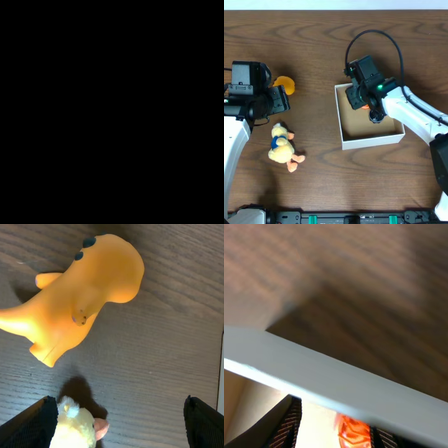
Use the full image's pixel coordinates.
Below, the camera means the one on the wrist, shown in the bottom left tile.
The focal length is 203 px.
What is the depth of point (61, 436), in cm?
17.8
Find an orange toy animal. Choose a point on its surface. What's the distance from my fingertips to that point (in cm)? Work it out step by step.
Where the fingertips would meet: pixel (116, 407), depth ≈ 9.5 cm
Orange toy animal: pixel (79, 298), depth ≈ 16.2 cm
Ahead = object depth − fingertip depth = 16.2 − 9.5 = 6.7 cm
Right of the fingertips ≈ -3.1 cm
Down from the fingertips ≈ -6.4 cm
Distance = √(ahead² + right² + down²) = √(6.7² + (-3.1)² + (-6.4)²) = 9.8 cm
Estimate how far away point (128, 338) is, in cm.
24.4
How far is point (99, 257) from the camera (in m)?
0.174
